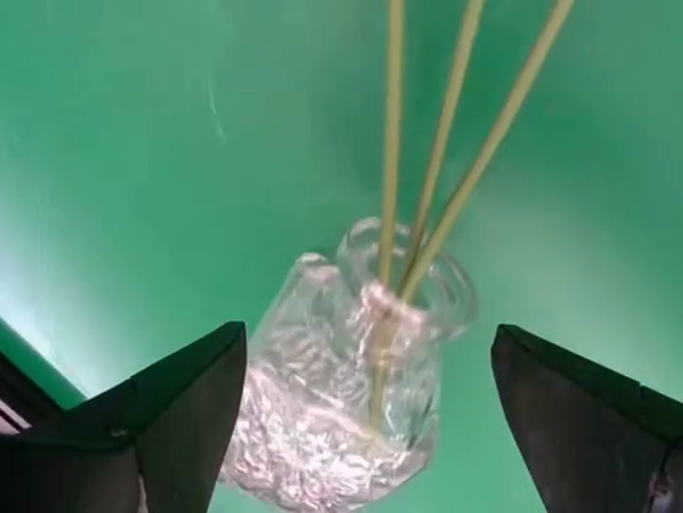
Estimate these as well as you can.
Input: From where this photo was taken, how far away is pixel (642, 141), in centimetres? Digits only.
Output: 14.4
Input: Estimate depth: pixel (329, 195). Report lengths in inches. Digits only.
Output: 6.8
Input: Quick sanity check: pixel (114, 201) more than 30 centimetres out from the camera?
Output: No.
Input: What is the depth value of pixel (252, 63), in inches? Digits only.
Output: 6.2
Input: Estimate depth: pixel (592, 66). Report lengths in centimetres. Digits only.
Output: 13.7
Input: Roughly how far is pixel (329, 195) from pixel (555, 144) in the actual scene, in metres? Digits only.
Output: 0.078
